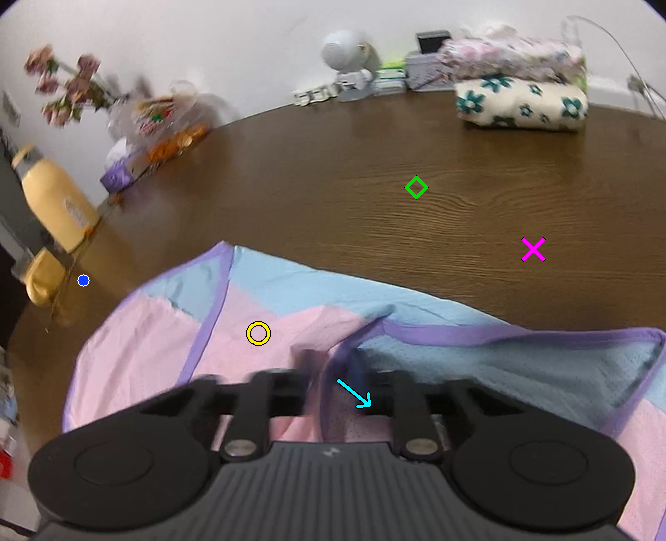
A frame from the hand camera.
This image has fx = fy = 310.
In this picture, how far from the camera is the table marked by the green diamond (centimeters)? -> The camera is 25.3 centimetres from the table marked by the green diamond.
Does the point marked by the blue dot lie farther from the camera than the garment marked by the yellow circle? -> yes
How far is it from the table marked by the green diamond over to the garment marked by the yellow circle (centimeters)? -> About 17.5 centimetres apart.
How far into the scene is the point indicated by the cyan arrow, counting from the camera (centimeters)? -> The point indicated by the cyan arrow sits about 8.6 centimetres away.
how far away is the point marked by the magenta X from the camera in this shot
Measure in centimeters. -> It's 17.4 centimetres away.
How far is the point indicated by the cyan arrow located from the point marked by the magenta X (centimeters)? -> I'd say 16.0 centimetres.
